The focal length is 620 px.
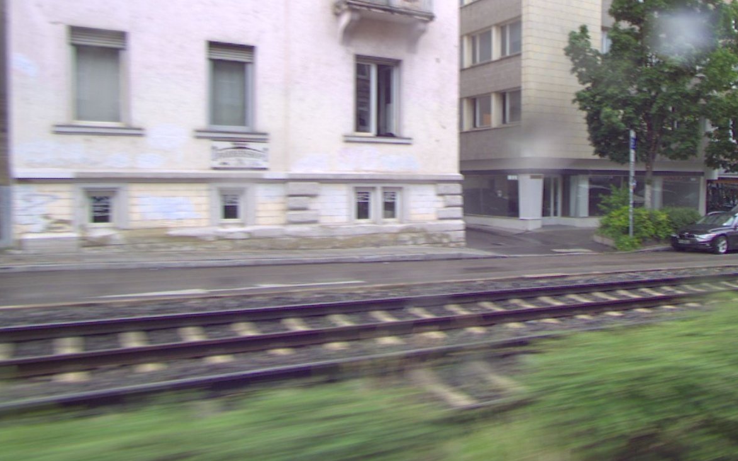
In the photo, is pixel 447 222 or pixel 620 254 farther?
pixel 447 222

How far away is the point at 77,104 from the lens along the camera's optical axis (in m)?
15.3

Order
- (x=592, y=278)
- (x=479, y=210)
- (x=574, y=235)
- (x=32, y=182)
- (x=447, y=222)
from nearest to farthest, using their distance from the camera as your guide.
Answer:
(x=592, y=278) < (x=32, y=182) < (x=447, y=222) < (x=574, y=235) < (x=479, y=210)

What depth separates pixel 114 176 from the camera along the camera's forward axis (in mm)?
15419

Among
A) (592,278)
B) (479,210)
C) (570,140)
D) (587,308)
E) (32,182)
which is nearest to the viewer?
(587,308)

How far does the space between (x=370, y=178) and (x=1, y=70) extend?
34.3 feet

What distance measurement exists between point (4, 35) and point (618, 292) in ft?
45.8

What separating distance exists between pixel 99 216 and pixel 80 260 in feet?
7.27

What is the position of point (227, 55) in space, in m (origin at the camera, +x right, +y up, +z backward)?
(-3.71, 4.48, -16.57)

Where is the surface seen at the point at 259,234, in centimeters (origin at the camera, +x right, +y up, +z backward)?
(-290, -10, -1690)

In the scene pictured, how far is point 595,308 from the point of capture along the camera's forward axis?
29.4ft

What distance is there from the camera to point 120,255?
46.3 ft

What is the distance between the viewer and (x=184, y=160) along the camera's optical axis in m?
16.1

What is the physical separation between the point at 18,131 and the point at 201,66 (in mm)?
4331

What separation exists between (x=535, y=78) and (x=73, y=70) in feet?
56.6

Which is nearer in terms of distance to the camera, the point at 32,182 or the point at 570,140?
the point at 32,182

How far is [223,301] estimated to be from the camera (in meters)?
8.86

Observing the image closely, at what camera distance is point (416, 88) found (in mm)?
18821

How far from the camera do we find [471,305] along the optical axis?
30.4 feet

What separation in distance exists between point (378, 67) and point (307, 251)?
654 centimetres

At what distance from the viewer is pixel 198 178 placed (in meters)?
16.3

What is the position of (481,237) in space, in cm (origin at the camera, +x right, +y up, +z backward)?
(414, -22, -2237)

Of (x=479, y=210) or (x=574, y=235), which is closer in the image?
(x=574, y=235)
